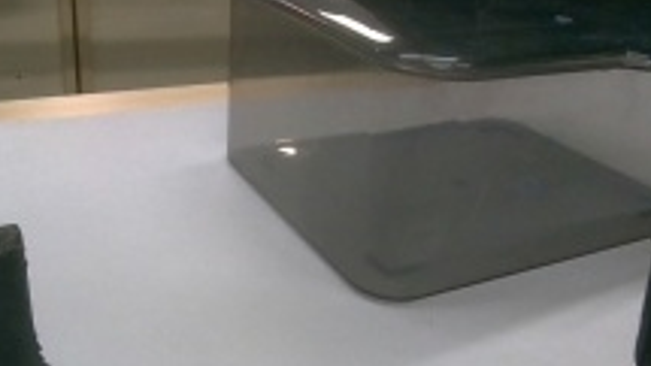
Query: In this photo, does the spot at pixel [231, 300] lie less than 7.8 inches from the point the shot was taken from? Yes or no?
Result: no
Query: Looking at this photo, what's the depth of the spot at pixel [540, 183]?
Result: Approximately 27.5 centimeters.
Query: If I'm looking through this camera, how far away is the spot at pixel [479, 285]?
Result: I'd estimate 28.6 centimeters.
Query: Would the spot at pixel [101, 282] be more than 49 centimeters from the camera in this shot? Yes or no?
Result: no
